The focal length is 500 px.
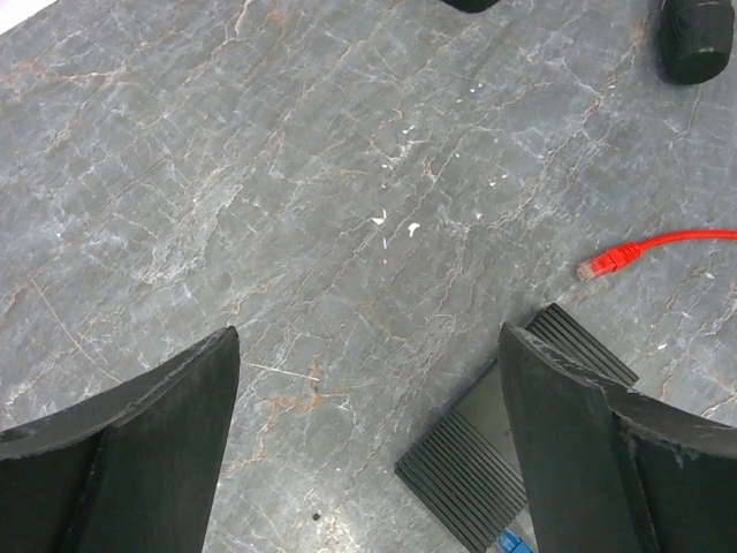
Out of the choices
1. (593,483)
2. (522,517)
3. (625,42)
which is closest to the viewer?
(593,483)

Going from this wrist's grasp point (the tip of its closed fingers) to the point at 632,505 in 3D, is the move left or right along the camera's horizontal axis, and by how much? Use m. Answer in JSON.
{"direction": "right", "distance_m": 0.039}

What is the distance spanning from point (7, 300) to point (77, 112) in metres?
0.154

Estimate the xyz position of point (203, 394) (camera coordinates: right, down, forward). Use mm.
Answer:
(-38, 27, 116)

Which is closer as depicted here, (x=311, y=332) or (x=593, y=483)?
(x=593, y=483)

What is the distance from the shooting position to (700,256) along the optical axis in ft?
1.076

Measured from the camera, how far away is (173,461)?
100mm

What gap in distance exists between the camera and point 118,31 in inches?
16.23

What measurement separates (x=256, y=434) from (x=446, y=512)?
5.03 inches

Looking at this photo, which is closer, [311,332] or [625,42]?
[311,332]

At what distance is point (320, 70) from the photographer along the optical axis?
387mm

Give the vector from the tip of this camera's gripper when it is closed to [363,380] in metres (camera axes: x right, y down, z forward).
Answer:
(-0.004, 0.049, 0.176)

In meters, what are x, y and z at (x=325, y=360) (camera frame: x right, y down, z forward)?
(-0.028, 0.055, 0.330)

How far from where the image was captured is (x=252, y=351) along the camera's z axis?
0.335 meters

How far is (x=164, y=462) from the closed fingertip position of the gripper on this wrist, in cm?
6.9

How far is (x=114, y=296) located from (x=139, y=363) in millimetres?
53

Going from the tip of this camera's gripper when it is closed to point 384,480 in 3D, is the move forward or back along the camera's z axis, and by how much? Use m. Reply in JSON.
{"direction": "forward", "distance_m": 0.159}

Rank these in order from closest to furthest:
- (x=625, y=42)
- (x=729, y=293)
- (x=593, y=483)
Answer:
(x=593, y=483)
(x=729, y=293)
(x=625, y=42)

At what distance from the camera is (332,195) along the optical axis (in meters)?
0.360

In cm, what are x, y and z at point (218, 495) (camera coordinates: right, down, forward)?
(-9.5, 13.8, 31.3)

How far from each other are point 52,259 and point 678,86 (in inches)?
18.73

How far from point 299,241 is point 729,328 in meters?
0.289

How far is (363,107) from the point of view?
37.6 centimetres

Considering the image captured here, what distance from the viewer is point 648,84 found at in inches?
14.29

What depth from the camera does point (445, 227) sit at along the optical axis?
34.7 centimetres

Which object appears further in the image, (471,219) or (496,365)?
(471,219)

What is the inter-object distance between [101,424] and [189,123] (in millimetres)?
348
